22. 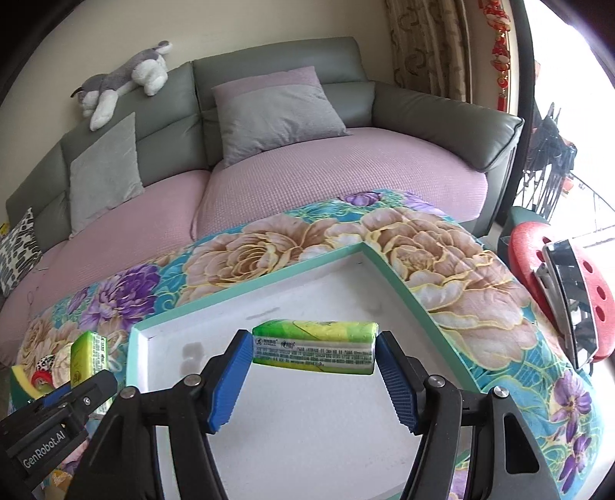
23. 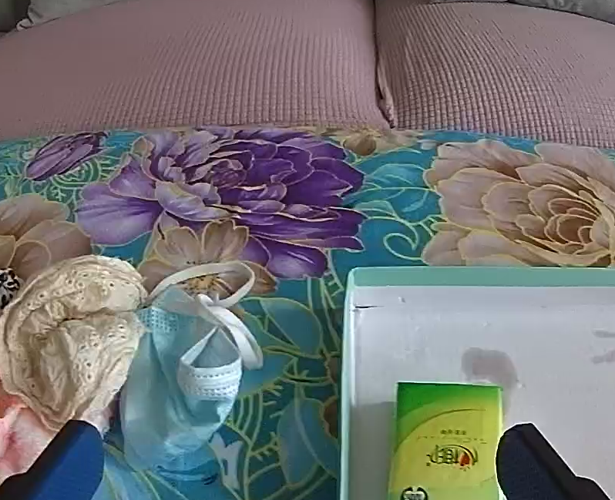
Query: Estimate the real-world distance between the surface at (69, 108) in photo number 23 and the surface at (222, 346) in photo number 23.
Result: 37.0 cm.
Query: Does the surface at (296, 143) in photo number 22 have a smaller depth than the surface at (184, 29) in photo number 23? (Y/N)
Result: N.
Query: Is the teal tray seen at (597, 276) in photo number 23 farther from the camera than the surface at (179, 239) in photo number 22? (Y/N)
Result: N.
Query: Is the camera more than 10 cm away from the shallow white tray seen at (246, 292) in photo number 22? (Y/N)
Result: Y.
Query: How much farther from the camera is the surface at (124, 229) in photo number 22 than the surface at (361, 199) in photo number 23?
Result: 15.5 cm.
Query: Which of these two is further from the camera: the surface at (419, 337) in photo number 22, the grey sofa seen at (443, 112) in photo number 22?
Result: The grey sofa seen at (443, 112) in photo number 22.
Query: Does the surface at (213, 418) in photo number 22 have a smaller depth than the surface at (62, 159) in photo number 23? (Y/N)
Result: Y.
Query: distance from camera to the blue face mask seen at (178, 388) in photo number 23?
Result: 19.0 cm.
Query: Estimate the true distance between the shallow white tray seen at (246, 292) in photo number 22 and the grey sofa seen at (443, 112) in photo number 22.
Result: 82.9 cm.
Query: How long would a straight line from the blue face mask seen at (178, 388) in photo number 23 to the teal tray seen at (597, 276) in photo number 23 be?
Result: 21.6 cm.
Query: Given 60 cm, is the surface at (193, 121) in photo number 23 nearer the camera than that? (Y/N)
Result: Y.
